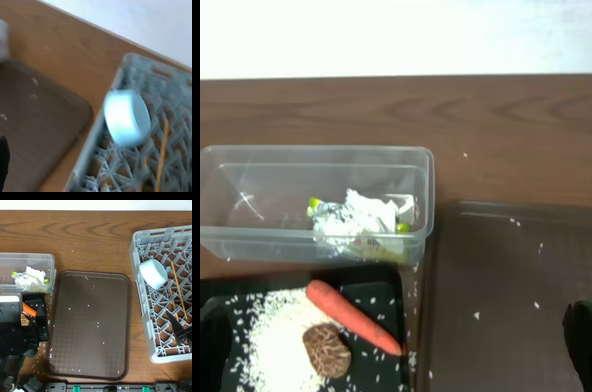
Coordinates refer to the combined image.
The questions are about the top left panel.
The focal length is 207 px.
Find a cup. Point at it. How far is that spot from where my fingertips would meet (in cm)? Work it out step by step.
Where the fingertips would meet: pixel (113, 152), depth ≈ 9.5 cm
Cup: pixel (127, 115), depth ≈ 37.8 cm
Forward = object depth - fingertip depth = 37.8 - 9.5 = 28.3 cm
Right of the fingertips ≈ 2.5 cm
Down from the fingertips ≈ 3.7 cm
Distance = √(forward² + right² + down²) = √(28.3² + 2.5² + 3.7²) = 28.7 cm
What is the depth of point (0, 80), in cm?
51.6
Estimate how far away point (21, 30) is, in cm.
66.8
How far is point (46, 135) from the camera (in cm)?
44.4
